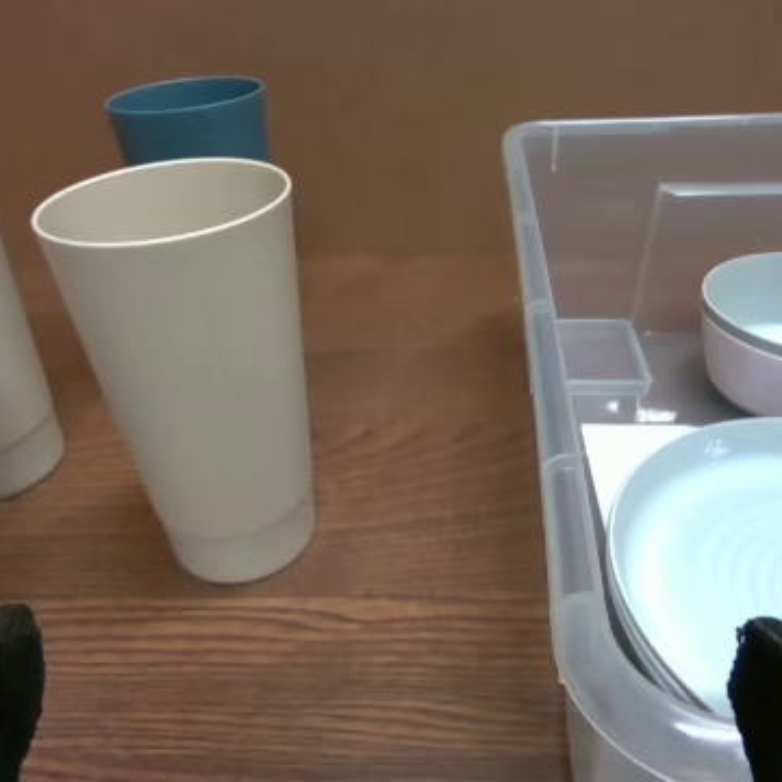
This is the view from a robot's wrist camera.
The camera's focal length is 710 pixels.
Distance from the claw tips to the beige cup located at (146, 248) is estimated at 6.3 in.
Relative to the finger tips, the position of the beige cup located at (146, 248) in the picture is higher.
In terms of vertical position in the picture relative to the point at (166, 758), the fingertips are further up.
